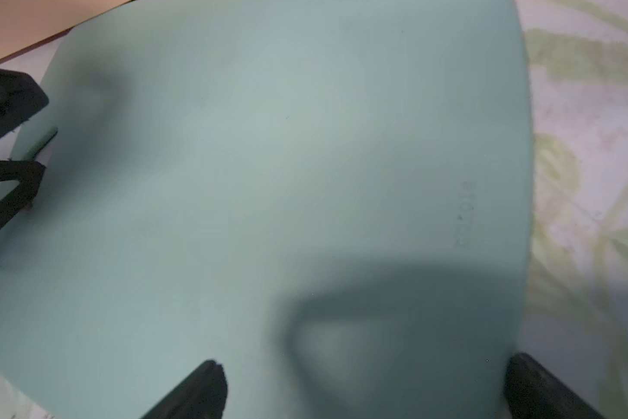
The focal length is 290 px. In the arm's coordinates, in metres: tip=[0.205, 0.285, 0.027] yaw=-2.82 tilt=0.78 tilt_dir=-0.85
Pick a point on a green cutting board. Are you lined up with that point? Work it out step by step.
Green cutting board: at (276, 217)
Where the gripper would land if lowered vertically: (365, 352)
Gap right in the image ≈ -0.040 m
Gap up in the image ≈ 0.049 m
Image right, in the arm's axes = (cos(yaw), sin(yaw)) = (cos(-2.82), sin(-2.82)) = (-0.949, -0.316)
Image up, in the arm's axes = (-sin(yaw), cos(yaw)) = (0.316, -0.949)
Move = gap right * image right + gap up * image up = -0.040 * (-0.949, -0.316) + 0.049 * (0.316, -0.949) = (0.053, -0.034) m
Target = tip + move = (0.205, 0.285) + (0.053, -0.034) = (0.258, 0.251) m
Length of the move = sqrt(0.053^2 + (-0.034)^2) = 0.063 m
Lined up (within 0.02 m)? 0.063 >= 0.02, so no
